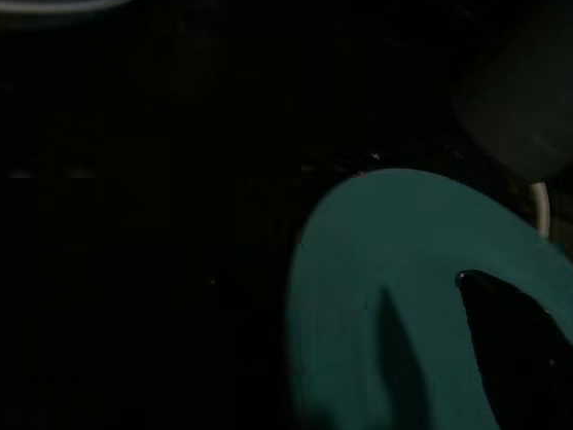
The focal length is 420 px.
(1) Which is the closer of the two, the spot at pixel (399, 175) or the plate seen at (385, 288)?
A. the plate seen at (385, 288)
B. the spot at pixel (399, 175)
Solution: A
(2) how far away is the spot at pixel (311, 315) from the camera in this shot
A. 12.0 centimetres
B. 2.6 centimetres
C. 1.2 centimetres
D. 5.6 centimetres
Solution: A
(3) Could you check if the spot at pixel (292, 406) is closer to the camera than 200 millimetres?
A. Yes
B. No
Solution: A
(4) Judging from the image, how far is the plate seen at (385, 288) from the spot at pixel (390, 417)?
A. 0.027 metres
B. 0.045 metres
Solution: B
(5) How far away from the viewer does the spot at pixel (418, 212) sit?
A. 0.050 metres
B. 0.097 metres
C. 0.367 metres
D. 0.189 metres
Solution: D
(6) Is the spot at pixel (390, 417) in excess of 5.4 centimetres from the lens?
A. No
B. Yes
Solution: B
